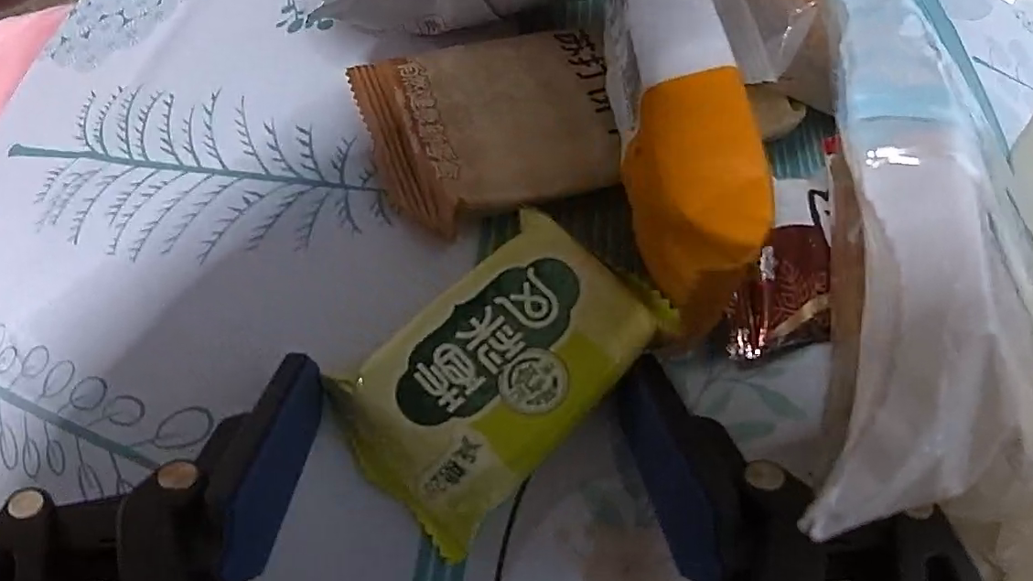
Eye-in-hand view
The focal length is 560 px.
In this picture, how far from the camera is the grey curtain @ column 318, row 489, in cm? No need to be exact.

No grey curtain in view, so I can't say.

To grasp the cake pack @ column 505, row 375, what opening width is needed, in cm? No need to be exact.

To fit around the cake pack @ column 505, row 375, the fingers should spread 4 centimetres.

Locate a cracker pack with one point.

column 478, row 137

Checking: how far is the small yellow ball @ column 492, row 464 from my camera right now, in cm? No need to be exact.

The camera can't see the small yellow ball from here.

